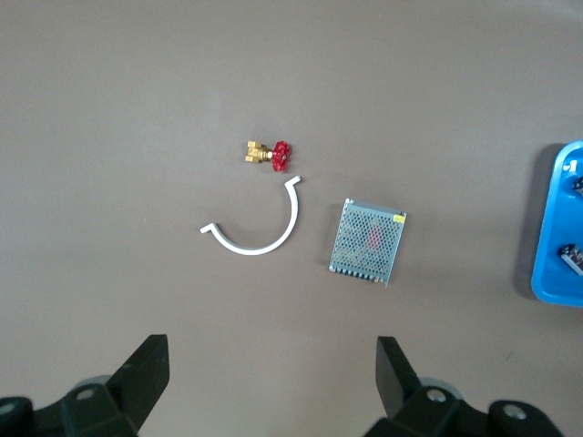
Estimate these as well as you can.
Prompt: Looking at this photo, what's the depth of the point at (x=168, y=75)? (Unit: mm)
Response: Approx. 618 millimetres.

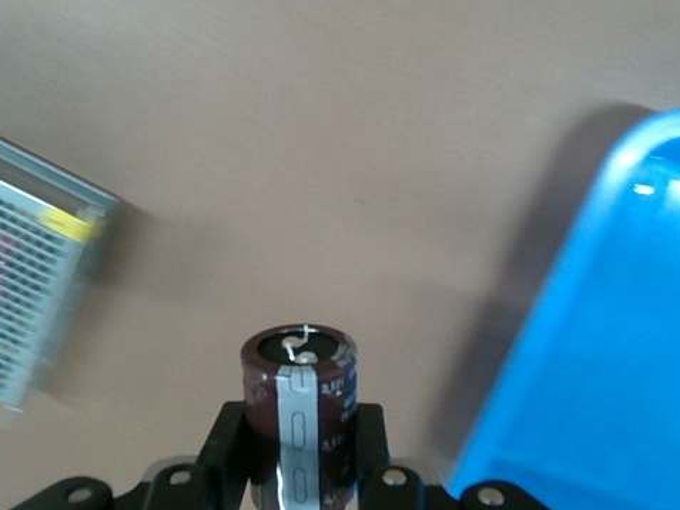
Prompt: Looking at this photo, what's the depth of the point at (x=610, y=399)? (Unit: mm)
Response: Approx. 314 millimetres.

